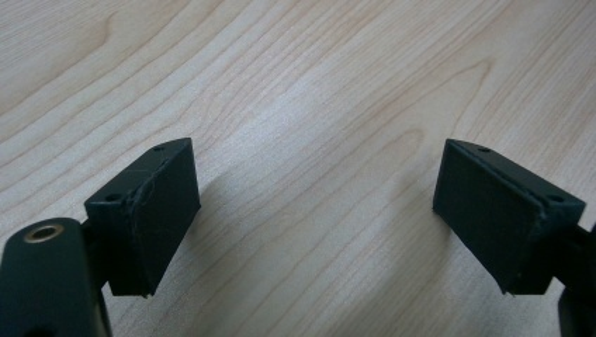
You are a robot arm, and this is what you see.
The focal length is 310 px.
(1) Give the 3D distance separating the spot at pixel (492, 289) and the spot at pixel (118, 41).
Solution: 176 millimetres
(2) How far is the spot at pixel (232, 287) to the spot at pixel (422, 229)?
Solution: 66 millimetres
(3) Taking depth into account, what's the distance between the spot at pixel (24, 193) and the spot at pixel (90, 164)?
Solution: 24 millimetres
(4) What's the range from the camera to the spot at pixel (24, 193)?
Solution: 109 millimetres
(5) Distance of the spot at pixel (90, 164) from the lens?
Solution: 113 millimetres
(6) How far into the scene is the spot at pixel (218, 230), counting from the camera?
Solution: 105 millimetres
